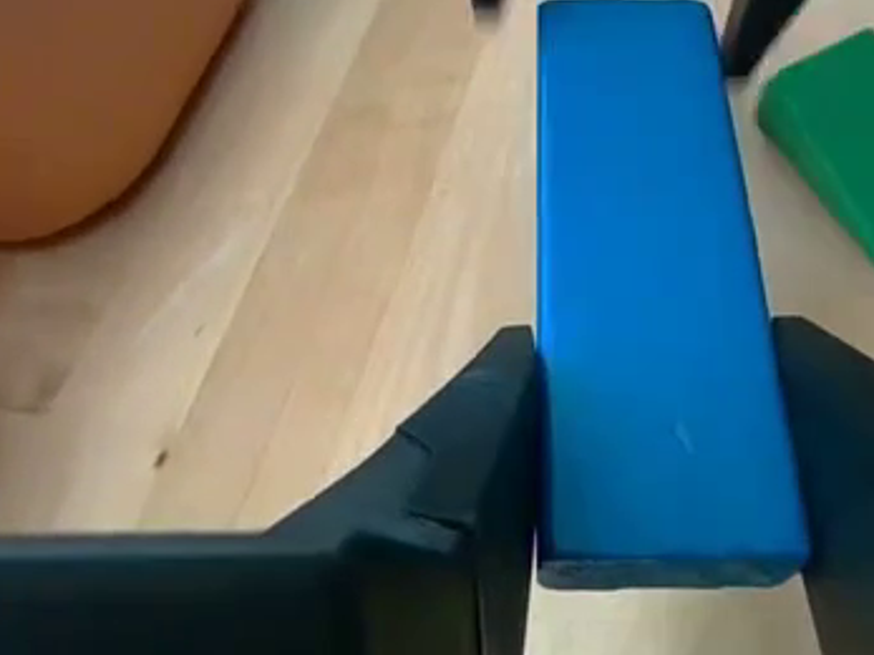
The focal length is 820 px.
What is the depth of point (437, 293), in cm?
21.9
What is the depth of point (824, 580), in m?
0.083
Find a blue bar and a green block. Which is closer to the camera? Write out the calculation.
Blue bar: at (671, 469), depth ≈ 8.9 cm
Green block: at (845, 117), depth ≈ 20.0 cm
Compare the depths: 8.9 < 20.0
Closer to the camera: blue bar
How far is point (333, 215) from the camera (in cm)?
24.3
